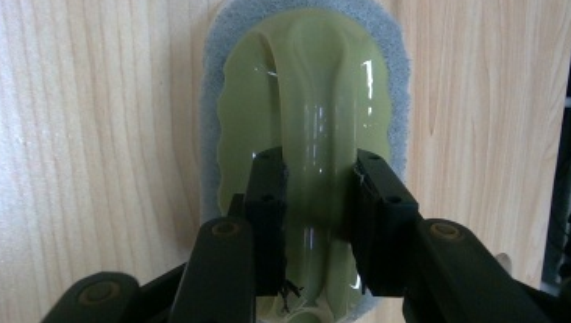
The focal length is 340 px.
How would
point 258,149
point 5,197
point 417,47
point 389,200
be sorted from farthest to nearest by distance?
point 417,47
point 5,197
point 258,149
point 389,200

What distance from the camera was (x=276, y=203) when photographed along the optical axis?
0.246 feet

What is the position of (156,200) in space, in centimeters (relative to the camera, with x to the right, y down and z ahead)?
(-5.8, 1.8, 15.2)

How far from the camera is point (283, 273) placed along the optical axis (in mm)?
82

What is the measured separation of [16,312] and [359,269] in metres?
0.137

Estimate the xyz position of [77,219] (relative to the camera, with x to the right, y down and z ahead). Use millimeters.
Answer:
(-85, 24, 137)

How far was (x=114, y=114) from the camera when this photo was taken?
5.43 inches

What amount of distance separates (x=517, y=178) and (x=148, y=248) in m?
0.312

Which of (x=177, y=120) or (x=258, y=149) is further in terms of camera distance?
(x=177, y=120)

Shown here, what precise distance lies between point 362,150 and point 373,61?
27 mm

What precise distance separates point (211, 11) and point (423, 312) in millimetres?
142

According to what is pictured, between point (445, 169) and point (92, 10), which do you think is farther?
point (445, 169)

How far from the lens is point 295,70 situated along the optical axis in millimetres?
90

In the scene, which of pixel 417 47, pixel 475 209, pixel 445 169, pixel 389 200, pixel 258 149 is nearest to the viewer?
pixel 389 200

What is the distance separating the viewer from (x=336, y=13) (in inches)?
3.75

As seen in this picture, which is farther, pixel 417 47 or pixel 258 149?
pixel 417 47

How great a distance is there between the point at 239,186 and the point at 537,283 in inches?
15.86

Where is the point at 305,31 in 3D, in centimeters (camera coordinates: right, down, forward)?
(0.5, -3.5, 9.1)

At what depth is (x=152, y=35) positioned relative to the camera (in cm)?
14.0

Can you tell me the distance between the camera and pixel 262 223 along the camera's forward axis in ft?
0.249

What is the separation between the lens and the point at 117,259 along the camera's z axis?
0.148 metres

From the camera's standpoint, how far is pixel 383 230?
0.252 ft

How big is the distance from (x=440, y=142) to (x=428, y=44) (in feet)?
0.227
